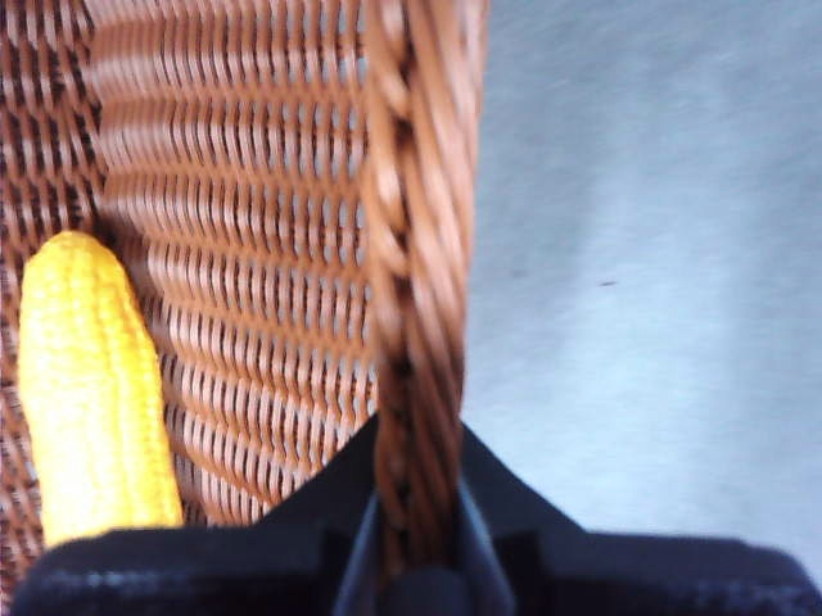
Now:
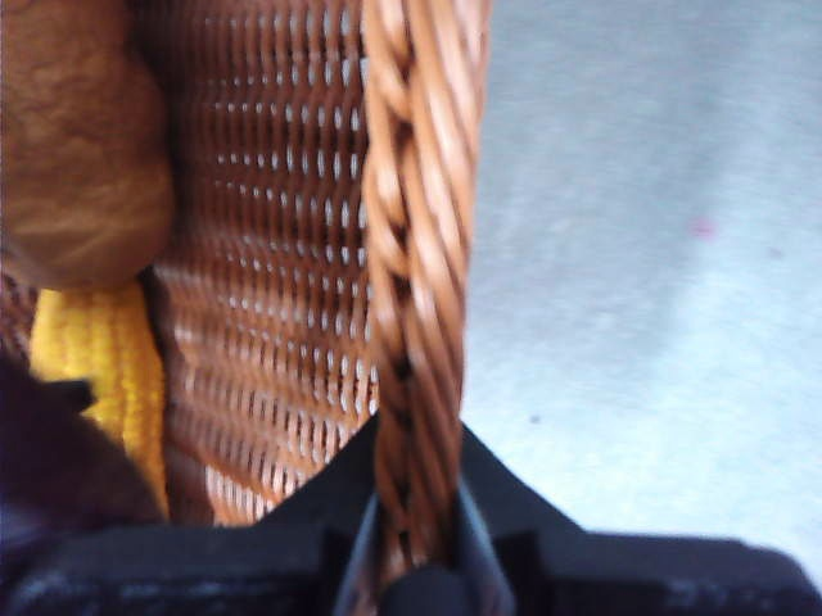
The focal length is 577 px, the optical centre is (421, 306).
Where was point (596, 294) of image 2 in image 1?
hidden
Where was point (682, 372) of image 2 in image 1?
hidden
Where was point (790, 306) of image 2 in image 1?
[538, 316]
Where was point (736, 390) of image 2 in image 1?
[508, 396]
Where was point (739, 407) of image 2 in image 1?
[512, 410]
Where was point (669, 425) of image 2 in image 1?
hidden
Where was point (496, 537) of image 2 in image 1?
on the gripper
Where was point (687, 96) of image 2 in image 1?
hidden
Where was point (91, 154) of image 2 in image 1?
out of view
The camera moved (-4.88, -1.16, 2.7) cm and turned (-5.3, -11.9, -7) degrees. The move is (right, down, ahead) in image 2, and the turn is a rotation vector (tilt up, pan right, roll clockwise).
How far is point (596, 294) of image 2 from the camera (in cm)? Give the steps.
In image 1: hidden, so can't triangulate
Depth ≈ 31.5 cm
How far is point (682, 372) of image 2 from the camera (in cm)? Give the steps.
In image 1: hidden, so can't triangulate
Depth ≈ 31.4 cm
